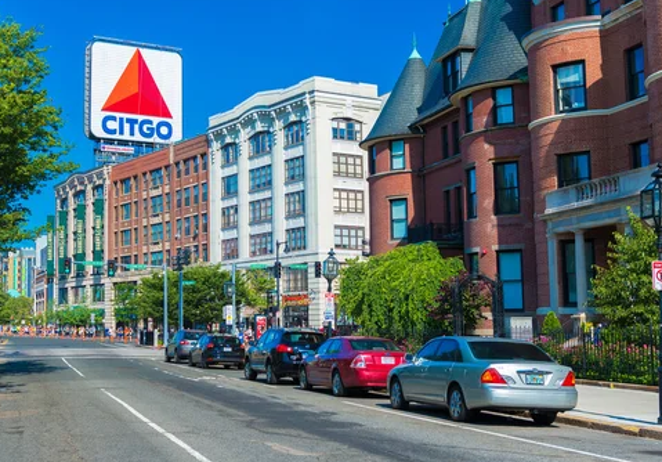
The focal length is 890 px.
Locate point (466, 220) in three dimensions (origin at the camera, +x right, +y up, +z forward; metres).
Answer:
(5.83, 0.45, 38.51)

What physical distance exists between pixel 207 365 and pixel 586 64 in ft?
63.5

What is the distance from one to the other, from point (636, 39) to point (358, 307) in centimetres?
1440

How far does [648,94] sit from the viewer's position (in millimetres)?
28399

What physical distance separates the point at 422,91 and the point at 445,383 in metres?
31.6

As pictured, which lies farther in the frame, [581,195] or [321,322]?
[321,322]

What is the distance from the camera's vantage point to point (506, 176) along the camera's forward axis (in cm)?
3669

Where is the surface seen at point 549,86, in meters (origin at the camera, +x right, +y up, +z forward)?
(8.07, 5.34, 33.09)

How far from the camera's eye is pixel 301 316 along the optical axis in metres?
75.0

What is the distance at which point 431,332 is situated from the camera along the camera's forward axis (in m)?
31.8

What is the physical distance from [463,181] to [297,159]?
1622 inches

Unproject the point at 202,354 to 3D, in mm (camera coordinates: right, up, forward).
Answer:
(-5255, -5057, 36513)

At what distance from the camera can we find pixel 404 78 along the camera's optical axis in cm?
4683

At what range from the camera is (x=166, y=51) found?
2753 inches

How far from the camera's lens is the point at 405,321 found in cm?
3369

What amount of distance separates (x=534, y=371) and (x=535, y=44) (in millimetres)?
21288

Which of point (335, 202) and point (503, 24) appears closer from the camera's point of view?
point (503, 24)

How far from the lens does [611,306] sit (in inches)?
949

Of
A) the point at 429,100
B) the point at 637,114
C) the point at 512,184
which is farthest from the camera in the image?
the point at 429,100

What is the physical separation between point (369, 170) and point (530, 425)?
32.2 metres

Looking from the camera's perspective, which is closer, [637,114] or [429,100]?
[637,114]

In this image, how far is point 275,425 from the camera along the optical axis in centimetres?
1508

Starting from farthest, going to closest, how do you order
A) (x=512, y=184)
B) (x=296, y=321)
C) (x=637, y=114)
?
(x=296, y=321), (x=512, y=184), (x=637, y=114)
